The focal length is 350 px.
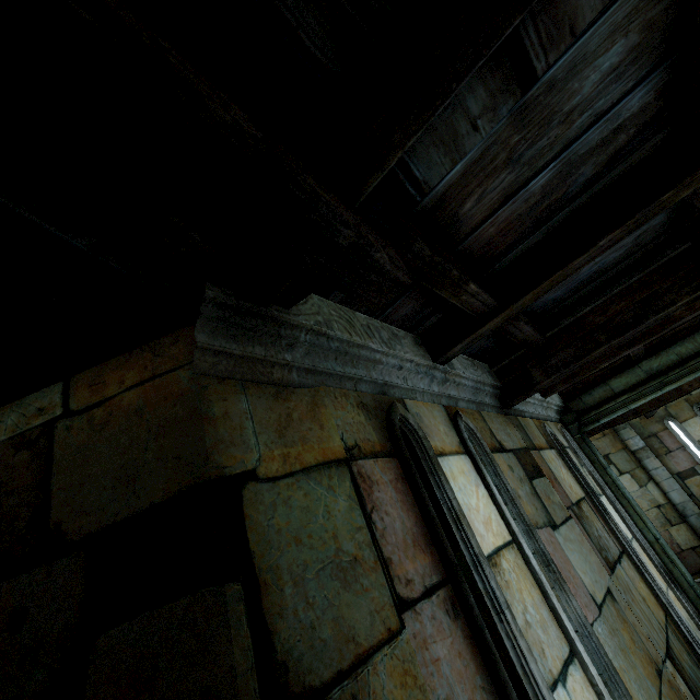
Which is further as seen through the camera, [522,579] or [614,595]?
[614,595]

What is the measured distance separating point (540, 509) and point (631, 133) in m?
2.88

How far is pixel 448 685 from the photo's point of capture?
4.51 ft

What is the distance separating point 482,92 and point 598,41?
755mm

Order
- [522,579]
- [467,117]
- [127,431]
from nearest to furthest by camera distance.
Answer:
[467,117]
[127,431]
[522,579]

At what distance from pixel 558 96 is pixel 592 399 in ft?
19.3

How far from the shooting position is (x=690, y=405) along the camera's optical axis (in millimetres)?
11656

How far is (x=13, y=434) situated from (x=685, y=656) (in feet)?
18.6

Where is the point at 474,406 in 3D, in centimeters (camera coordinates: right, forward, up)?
(125, 353, -57)

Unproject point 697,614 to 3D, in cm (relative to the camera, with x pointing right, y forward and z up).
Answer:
(442, 445, -336)

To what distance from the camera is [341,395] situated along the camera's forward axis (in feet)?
6.78

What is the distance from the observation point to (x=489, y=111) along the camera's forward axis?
1.36m

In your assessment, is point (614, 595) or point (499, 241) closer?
point (499, 241)

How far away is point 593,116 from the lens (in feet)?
6.03

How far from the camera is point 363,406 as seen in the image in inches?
84.9

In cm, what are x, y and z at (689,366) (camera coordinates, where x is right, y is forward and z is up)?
(522, 538, -26)

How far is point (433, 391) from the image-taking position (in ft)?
9.66

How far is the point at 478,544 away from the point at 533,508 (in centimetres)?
131

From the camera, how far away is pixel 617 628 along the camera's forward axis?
107 inches

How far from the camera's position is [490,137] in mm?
1730

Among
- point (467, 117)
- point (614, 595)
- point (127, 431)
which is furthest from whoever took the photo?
point (614, 595)

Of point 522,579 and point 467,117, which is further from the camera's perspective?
point 522,579

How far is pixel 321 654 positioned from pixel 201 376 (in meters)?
1.14
